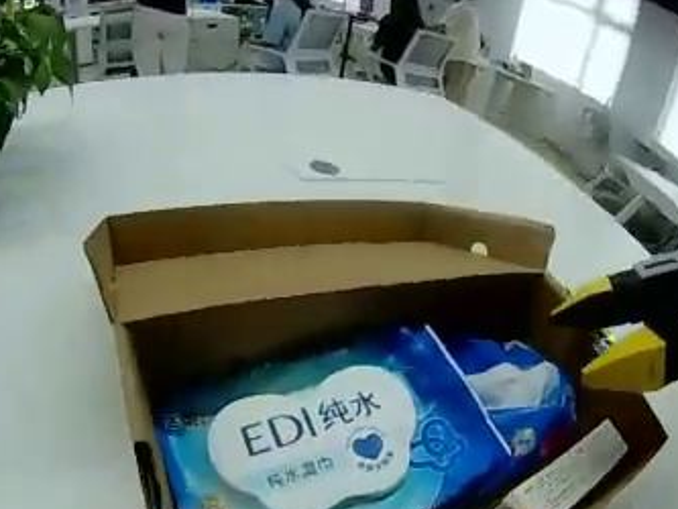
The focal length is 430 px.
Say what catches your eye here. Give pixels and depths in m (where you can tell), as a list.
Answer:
- brown cardboard shoe box (178, 257)
- white carton (540, 489): 0.176 m

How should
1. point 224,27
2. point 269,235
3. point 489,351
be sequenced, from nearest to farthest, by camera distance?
point 489,351, point 269,235, point 224,27

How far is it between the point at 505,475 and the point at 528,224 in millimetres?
199

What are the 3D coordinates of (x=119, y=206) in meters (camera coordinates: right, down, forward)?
(-0.222, -0.058, 0.401)

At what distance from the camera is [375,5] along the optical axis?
3.29 meters

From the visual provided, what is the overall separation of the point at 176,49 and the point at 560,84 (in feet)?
12.86

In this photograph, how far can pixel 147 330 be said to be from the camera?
173 mm

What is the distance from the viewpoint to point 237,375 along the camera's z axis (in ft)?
0.69

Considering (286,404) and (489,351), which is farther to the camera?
(489,351)

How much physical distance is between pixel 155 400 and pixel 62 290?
16.9 cm

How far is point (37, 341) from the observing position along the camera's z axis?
0.24 metres

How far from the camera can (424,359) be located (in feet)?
0.78

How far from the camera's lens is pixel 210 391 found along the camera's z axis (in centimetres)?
20.4

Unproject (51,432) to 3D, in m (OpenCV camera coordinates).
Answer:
(-0.167, 0.100, 0.194)

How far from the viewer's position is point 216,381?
206 mm

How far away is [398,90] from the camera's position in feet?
3.78

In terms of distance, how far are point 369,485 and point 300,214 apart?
237 mm

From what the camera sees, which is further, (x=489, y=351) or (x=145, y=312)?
(x=489, y=351)
